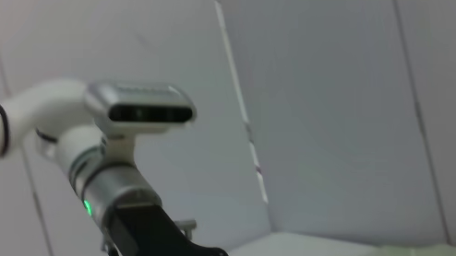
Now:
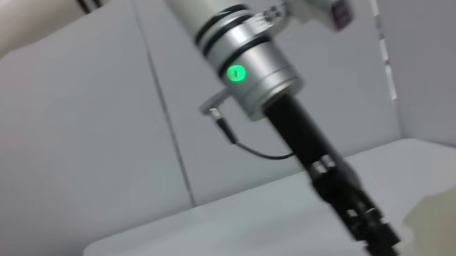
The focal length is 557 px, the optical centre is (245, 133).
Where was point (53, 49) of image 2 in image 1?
out of view
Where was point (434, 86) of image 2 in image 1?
[298, 183]
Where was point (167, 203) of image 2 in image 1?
out of view
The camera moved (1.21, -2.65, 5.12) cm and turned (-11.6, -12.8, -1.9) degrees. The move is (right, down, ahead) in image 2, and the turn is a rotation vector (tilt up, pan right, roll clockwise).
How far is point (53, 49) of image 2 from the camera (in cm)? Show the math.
Match in image 1: out of view, so can't triangulate
Estimated depth ≈ 86.6 cm
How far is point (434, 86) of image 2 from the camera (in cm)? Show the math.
Match in image 1: (298, 183)
Lens distortion: small
Without the rotation = (298, 183) rotated by (11.6, 12.8, 1.9) degrees = (429, 73)
Shift in y = 73 - 86 = -13 px
Pixels from centre = 73 - 133 = -60 px
Depth = (focal length · move down - pixels from centre · move ahead) / shift = (557 · (-2.65) - (-60) · 5.12) / (-13) = (-1476.05 - (-307.2)) / (-13) = -1168.85 / (-13) = 89.9 cm
